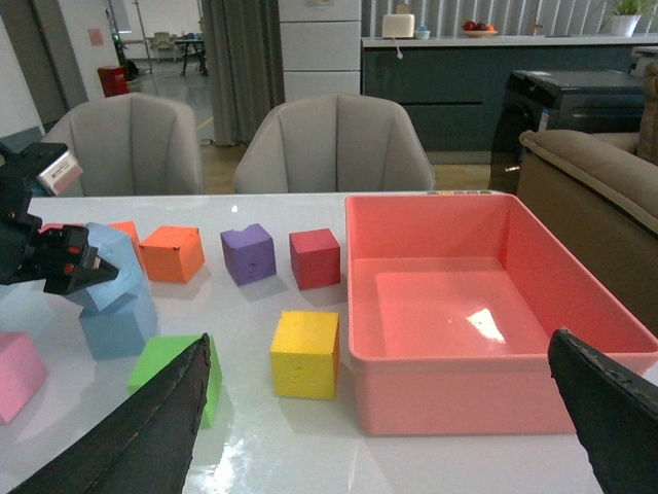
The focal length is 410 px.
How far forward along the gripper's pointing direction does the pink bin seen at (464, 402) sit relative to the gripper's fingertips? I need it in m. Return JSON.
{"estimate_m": 0.155}

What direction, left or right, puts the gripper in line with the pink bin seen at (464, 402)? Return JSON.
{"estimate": "right"}

